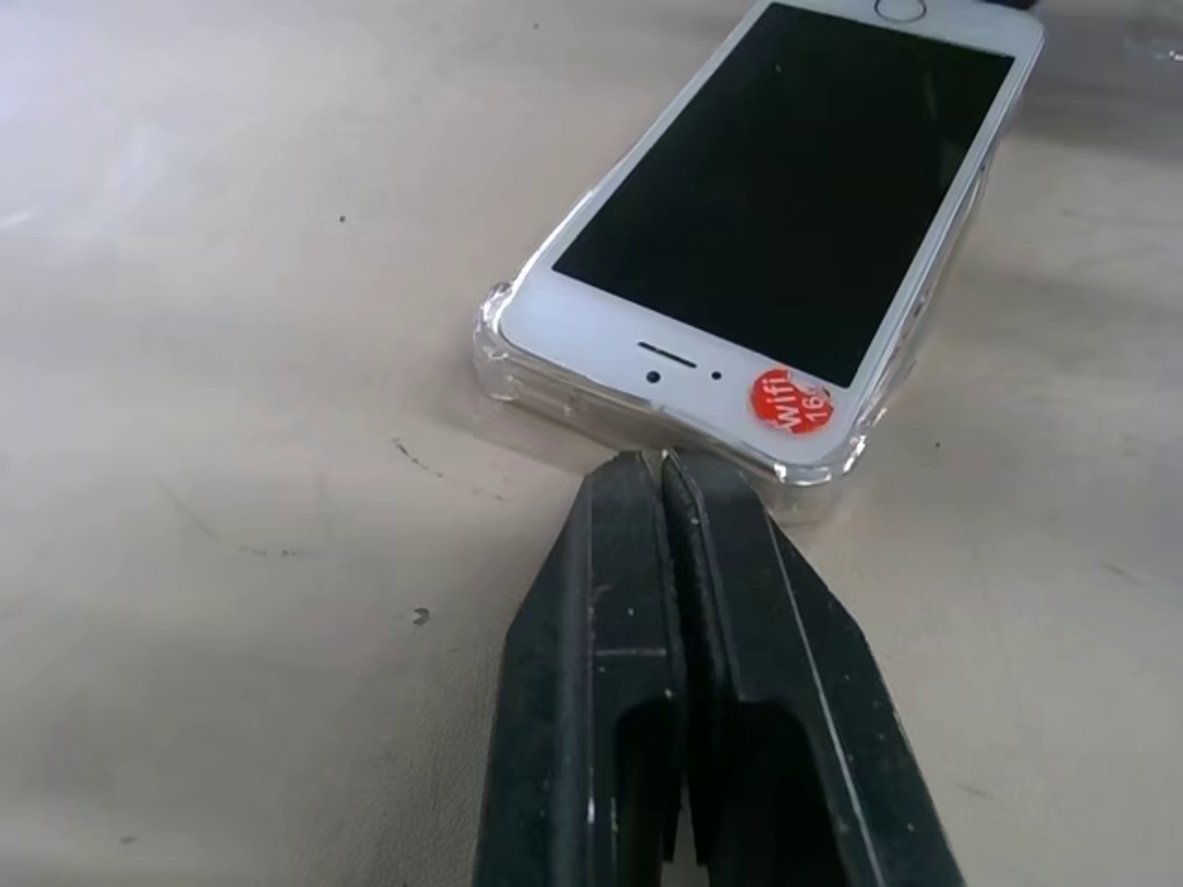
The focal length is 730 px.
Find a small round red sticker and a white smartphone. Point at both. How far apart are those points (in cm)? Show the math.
Small round red sticker: pixel (795, 407), depth ≈ 10.0 cm
White smartphone: pixel (732, 285), depth ≈ 11.2 cm
Offset across the image ≈ 2.0 cm
Depth offset = 11.2 - 10.0 = 1.2 cm
Total distance = √(offset across the image² + depth offset²) = √(2.0² + 1.2²) = 2.3 cm
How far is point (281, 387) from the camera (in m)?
0.117
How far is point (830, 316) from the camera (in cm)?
10.8
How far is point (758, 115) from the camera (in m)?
0.134
